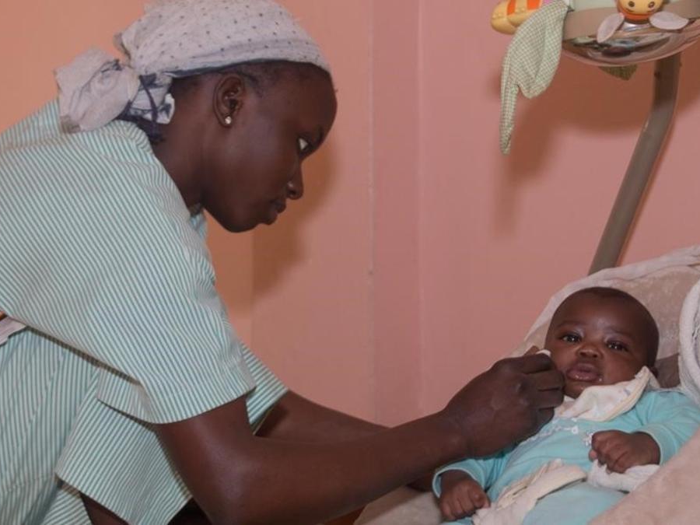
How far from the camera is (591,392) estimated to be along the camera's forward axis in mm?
1424

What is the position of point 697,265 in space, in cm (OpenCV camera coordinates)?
(50, 0, 157)

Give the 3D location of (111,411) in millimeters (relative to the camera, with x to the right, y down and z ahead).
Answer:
(-265, 165, 1199)

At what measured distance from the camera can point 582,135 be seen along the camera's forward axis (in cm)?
197

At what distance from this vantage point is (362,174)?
207 centimetres

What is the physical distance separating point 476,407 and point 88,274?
468 mm

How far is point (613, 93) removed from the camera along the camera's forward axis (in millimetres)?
1935

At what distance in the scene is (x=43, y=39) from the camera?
230cm

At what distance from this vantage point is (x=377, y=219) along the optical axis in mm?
2097

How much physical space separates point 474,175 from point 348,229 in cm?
27

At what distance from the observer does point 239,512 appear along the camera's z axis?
1.07 m

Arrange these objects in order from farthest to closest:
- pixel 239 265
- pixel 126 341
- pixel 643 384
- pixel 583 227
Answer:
pixel 239 265
pixel 583 227
pixel 643 384
pixel 126 341

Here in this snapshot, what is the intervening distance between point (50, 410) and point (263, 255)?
1.06 m

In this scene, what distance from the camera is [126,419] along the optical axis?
121 centimetres

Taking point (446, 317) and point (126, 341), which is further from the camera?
point (446, 317)

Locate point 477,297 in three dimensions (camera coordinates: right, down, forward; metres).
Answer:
(0.25, 0.07, 2.16)

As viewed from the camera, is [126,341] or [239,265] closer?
[126,341]

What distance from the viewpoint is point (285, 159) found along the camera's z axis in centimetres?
127

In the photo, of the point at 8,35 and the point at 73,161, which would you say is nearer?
the point at 73,161

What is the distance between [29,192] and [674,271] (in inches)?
36.5

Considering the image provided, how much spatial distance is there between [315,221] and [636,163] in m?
0.73

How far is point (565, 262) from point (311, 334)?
1.76 feet

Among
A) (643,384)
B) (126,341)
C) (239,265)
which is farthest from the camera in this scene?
(239,265)
